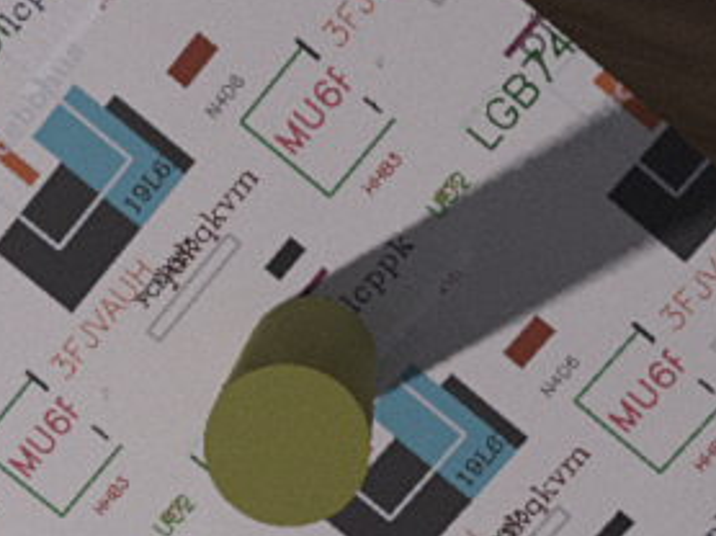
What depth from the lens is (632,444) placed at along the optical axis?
0.261 m

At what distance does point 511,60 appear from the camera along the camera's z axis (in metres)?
0.251

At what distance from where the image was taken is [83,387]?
0.263m

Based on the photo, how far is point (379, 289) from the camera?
0.258 m

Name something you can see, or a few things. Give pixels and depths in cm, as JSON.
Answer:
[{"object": "book", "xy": [261, 137], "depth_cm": 25.4}, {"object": "cylinder", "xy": [294, 416], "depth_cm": 20.4}]

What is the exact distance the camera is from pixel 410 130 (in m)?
0.253

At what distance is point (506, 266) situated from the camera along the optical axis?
257 millimetres

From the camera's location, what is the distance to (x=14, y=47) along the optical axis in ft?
0.830
